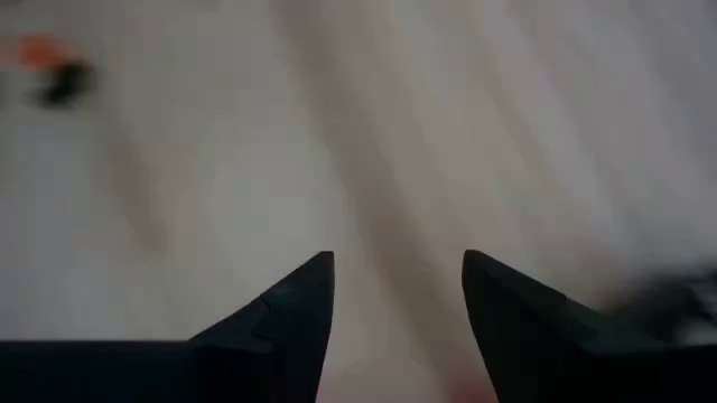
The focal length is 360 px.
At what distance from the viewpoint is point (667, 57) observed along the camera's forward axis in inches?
8.76

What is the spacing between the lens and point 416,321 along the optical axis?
0.684 feet

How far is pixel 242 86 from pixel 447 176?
0.453 feet

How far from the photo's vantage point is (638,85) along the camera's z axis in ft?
0.725

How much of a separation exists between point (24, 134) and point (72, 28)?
0.246 ft

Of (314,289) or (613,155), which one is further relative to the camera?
(613,155)

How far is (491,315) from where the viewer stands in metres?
0.085

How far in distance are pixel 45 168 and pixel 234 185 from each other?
121 mm

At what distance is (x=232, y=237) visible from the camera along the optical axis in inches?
8.55

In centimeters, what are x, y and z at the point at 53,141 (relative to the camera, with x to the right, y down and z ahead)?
(-19.3, -3.9, 22.7)

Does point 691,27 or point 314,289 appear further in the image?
point 691,27

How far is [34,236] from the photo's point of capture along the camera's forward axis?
220 millimetres

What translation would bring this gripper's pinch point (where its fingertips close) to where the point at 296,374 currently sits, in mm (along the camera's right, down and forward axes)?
(-23, 14, -41)

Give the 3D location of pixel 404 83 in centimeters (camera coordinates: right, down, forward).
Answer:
(2.8, -7.5, 22.5)

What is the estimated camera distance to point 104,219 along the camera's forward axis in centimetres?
22.0

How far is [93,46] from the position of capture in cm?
23.3

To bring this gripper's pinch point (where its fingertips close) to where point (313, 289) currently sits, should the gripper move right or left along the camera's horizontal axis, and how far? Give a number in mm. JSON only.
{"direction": "left", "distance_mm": 21}

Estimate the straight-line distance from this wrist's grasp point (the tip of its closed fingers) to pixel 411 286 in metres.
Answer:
0.108

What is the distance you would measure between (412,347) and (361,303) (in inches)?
1.50

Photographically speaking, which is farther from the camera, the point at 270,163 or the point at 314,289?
the point at 270,163

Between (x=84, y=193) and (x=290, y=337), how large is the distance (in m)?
0.225

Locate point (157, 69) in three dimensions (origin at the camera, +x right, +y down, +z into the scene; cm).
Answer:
(-12.9, -8.5, 23.1)

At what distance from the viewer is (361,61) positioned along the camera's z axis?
228 mm

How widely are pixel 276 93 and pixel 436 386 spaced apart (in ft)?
0.647

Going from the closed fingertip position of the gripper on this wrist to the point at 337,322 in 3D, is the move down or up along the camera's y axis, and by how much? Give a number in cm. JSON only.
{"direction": "down", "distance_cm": 5.0}
